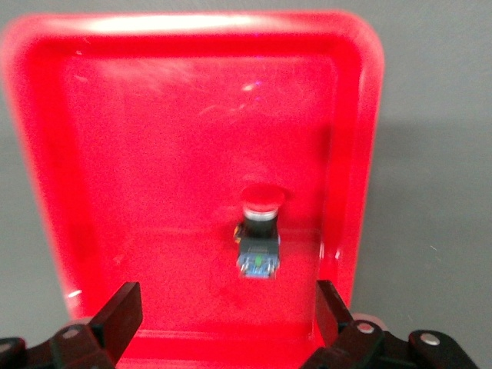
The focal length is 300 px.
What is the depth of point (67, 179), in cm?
25.5
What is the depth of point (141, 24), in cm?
19.9
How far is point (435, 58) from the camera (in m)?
0.221
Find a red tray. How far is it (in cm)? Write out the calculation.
Position in the image: (149, 117)
Opposite edges: (36, 192), (366, 189)
Size in pixels = √((366 − 36)² + (192 − 189)²) = 330 px
True size ≈ 26.7 cm
Distance = focal length × true size / size in pixels = 300 × 26.7 / 330 = 24.3 cm
